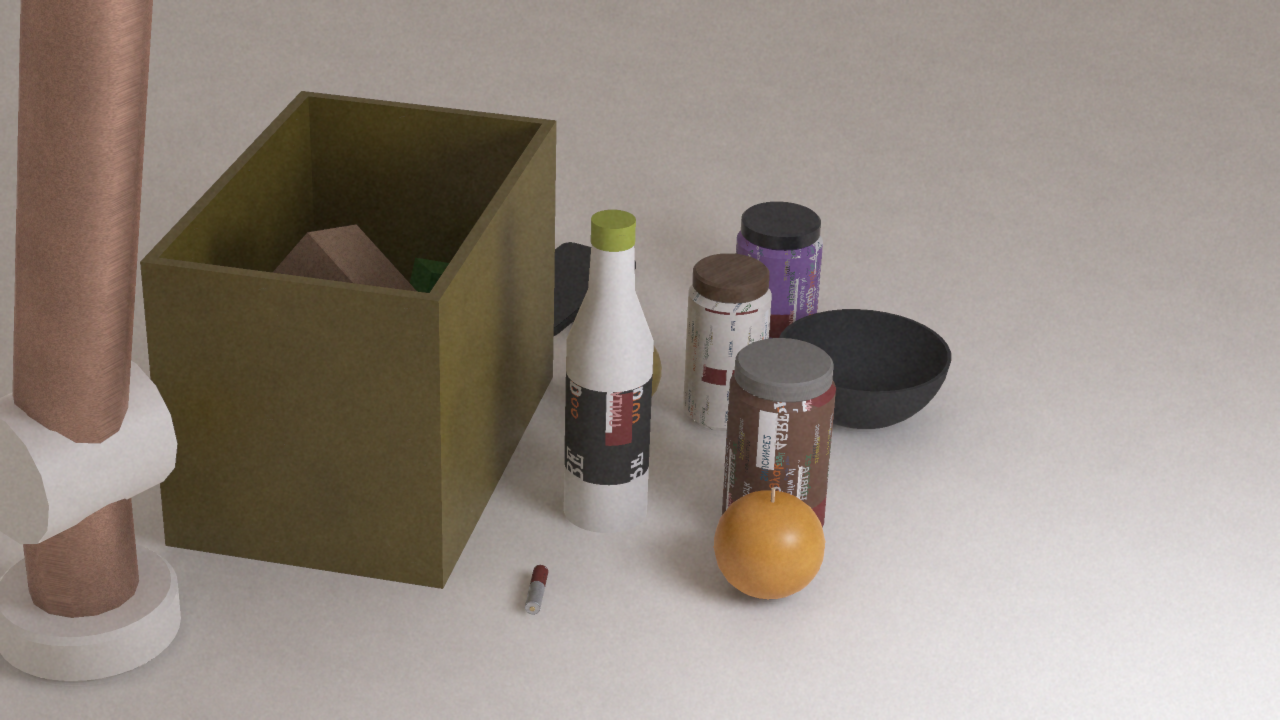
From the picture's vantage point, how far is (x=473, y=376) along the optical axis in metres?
1.491

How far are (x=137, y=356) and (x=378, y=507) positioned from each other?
1.240 ft

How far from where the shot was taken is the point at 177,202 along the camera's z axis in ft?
6.563

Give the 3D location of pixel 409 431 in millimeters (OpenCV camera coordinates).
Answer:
(-150, 47, 1431)

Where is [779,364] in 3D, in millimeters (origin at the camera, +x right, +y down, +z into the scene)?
(95, 3, 1498)

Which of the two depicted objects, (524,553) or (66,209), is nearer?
(66,209)

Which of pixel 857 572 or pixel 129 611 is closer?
pixel 129 611

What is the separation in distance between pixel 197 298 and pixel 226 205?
12.7 cm

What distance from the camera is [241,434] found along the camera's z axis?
1.461m

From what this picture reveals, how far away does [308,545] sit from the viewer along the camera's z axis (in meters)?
1.493

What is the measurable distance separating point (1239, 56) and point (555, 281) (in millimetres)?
944

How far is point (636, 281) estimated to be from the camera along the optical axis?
1.892m

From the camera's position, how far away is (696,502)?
1.590m

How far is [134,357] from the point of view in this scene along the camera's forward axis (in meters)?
1.749

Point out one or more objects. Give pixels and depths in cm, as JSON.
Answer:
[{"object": "jar", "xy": [721, 330], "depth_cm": 163.0}]

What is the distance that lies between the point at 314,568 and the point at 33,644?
8.14 inches

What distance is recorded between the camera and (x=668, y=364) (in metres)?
1.766
